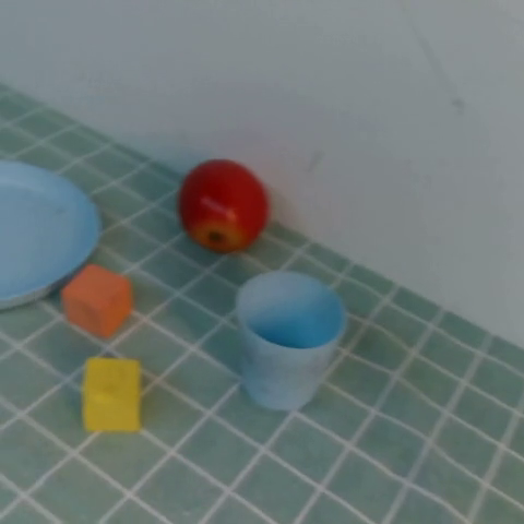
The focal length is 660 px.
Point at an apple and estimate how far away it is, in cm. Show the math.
Location: (224, 202)
Endpoints: (183, 185), (265, 226)
Apparent span = √((265 - 183)² + (226 - 185)²) = 92 px
Actual span ≈ 8.1 cm
Depth = focal length · actual span / apparent span = 660 · 8.1 / 92 = 58.1 cm
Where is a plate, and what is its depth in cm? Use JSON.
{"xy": [49, 218], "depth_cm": 58.3}
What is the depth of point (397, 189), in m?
0.568
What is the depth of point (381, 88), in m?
0.525
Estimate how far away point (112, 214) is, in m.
0.610
